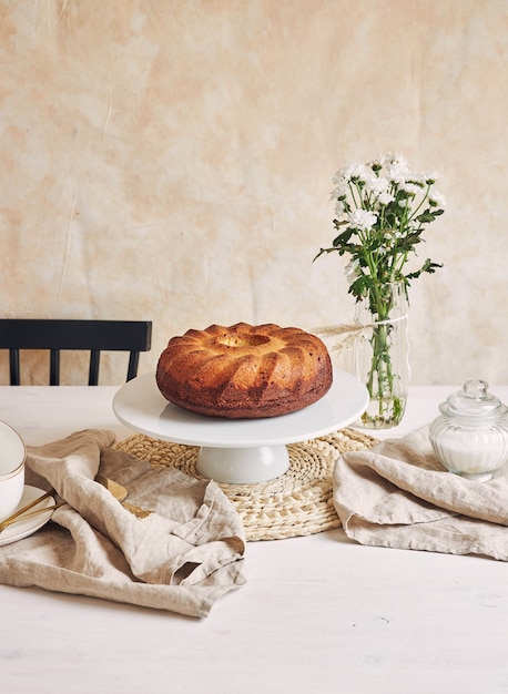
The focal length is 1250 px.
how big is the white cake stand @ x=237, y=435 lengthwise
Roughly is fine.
Maybe 1 foot.
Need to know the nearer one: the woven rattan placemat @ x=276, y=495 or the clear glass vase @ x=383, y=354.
The woven rattan placemat.
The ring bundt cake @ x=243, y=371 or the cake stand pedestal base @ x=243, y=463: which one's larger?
Going with the ring bundt cake.
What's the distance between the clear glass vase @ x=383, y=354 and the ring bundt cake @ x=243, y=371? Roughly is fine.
That's roughly 1 foot.
